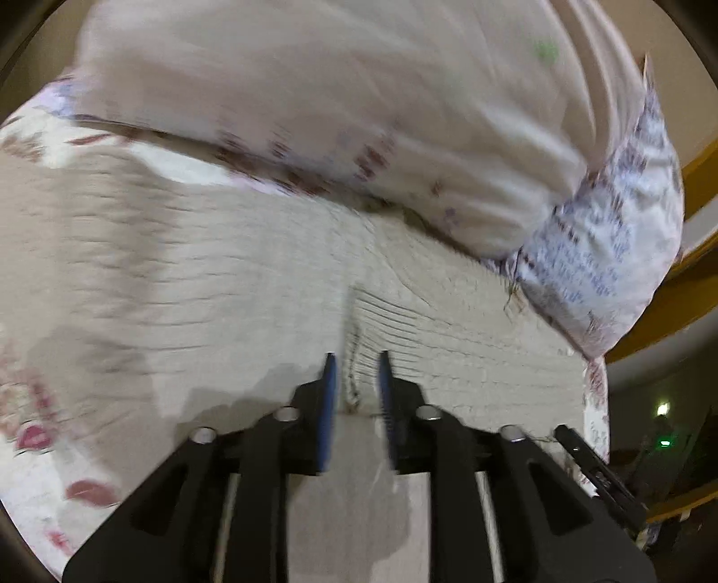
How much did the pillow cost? I can't tell what the pillow cost from this photo.
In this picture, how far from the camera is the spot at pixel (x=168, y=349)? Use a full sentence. The spot at pixel (x=168, y=349) has a depth from the camera of 0.102 meters.
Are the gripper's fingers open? Yes, there is a gap between the two fingers.
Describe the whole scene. A beige, ribbed piece of clothing is spread out on a bed with a floral sheet, with flower-patterned pillows behind it. A dark two-fingered gripper reaches in from the bottom of the view. A small light and a green glow show in the dim background on the right.
